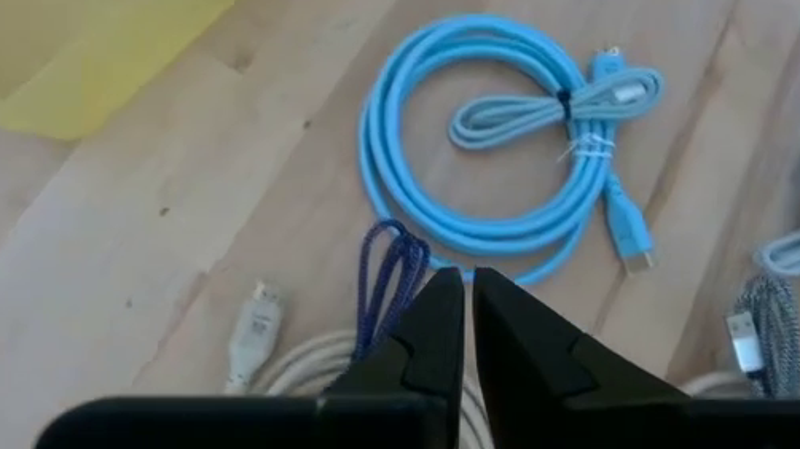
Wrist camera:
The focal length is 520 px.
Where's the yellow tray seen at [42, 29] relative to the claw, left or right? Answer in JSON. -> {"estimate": "left"}
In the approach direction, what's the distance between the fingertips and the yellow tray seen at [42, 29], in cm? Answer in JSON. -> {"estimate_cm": 17.7}
